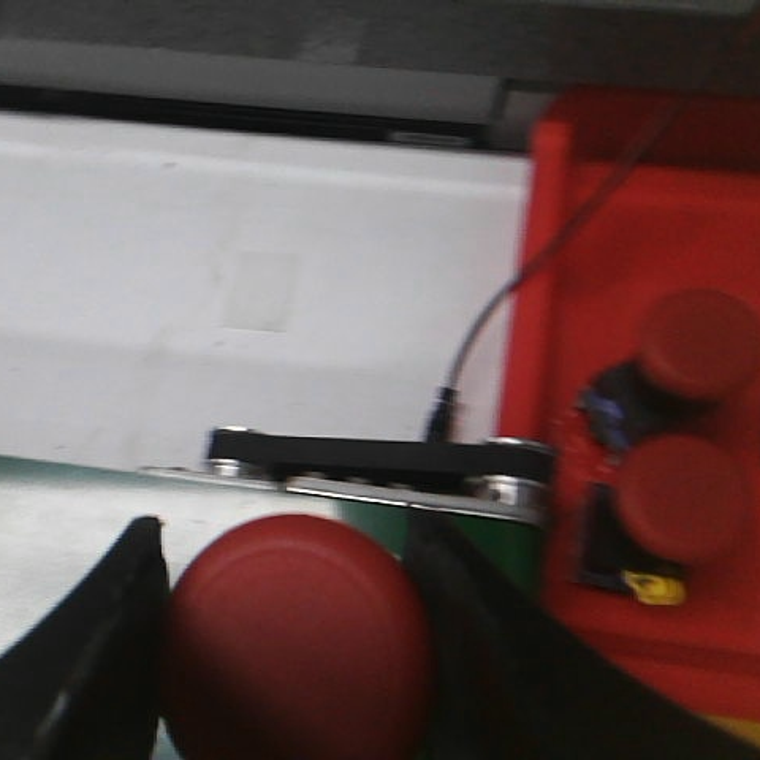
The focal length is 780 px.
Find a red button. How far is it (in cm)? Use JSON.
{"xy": [298, 645], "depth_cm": 9.3}
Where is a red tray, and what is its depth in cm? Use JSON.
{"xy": [700, 217], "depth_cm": 34.8}
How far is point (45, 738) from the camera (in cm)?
6.3
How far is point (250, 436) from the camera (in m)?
0.276
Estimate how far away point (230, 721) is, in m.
0.091
